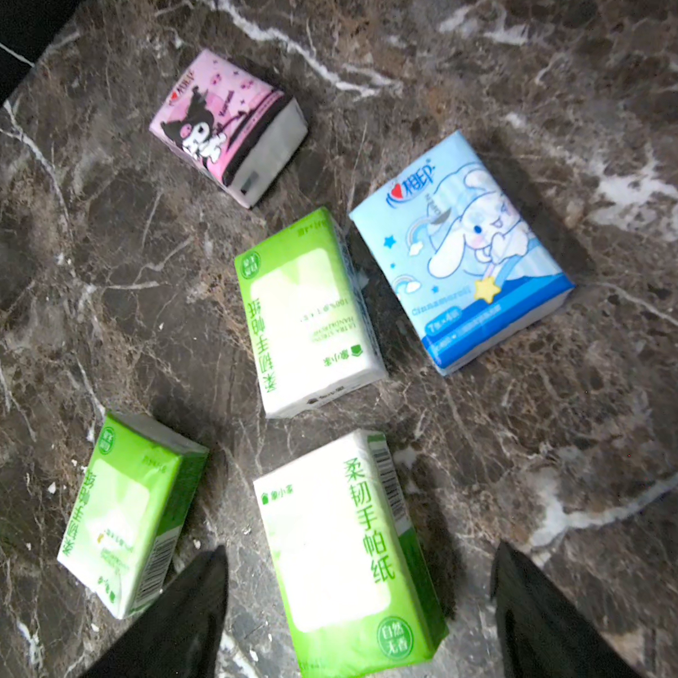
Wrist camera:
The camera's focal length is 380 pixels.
- If the screen darkens row by row starting at the bottom, which of the pink cartoon-print pack at 219,107 or the blue cartoon pack at 475,276 goes dark first?
- The blue cartoon pack
- From the wrist camera's view, if the gripper slides right, is it moving away from or toward the pink cartoon-print pack at 219,107?
- Away from
- A list of the two items meant to run from right to left was accidentally written left to right. Which item heads that mistaken list, the white-and-green pocket tissue pack at 309,326 or the blue cartoon pack at 475,276?
- The white-and-green pocket tissue pack
- If you're looking at the green pack at 143,472 in the image and want to look at the white-and-green pocket tissue pack at 309,326 next, which way do you shift your gaze, left or right?
- Right
- To start with the leftmost of the two items in the image, which should the arm pick up, the pink cartoon-print pack at 219,107 or the blue cartoon pack at 475,276?
- The pink cartoon-print pack
